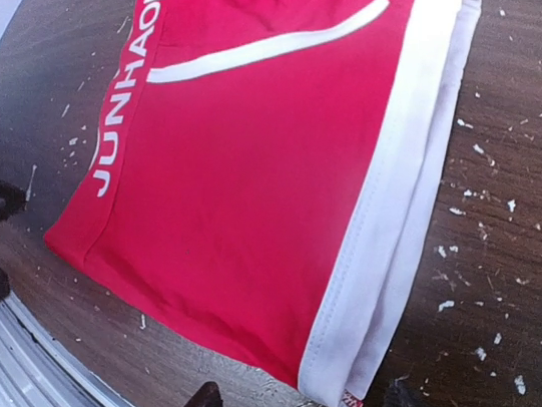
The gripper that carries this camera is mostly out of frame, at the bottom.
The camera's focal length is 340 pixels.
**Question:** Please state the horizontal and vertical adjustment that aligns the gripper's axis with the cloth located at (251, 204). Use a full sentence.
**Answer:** To line the gripper up with the cloth located at (251, 204) in its own frame, it should move 21 millimeters to the left and 36 millimeters up.

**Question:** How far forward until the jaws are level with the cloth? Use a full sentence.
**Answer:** The gripper's remaining advance to be level with the cloth is 69 millimeters.

